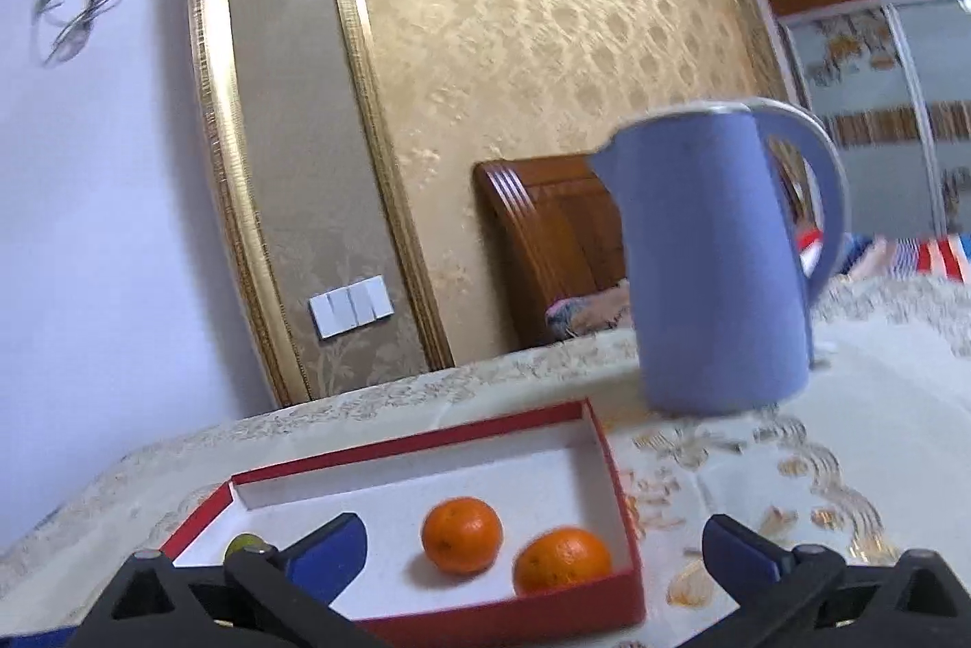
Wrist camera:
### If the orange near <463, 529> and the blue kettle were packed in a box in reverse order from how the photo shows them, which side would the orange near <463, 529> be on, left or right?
Right

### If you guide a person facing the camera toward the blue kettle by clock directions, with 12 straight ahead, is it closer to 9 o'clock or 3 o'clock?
9 o'clock

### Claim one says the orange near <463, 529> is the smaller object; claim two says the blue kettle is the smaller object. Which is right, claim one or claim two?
Claim one

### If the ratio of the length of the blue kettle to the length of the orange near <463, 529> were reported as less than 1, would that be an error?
Yes

